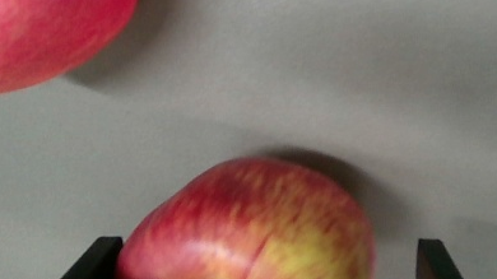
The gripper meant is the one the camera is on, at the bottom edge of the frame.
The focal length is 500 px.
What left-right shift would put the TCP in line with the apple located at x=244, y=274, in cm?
0.3 centimeters left.
